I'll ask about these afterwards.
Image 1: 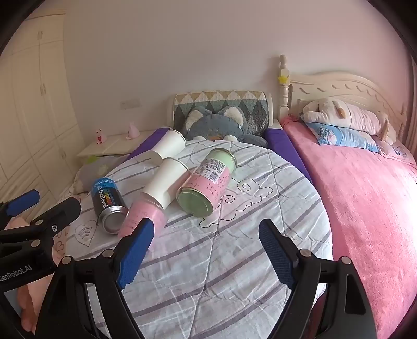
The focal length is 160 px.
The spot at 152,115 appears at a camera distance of 131.2 cm.
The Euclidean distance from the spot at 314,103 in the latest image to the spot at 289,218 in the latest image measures 109.6 cm.
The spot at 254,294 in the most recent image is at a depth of 15.4 cm.
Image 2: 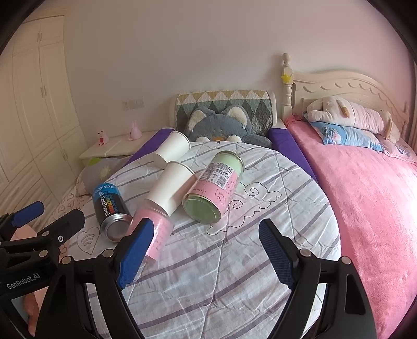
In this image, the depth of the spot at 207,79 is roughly 105.0 cm.
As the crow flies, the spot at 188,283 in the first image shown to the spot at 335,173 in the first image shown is 71.8 cm.
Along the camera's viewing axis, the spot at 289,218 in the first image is 24.2 cm out.
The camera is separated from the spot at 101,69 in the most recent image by 106.1 cm.
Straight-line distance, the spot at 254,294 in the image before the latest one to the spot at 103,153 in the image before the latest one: 146.0 cm.
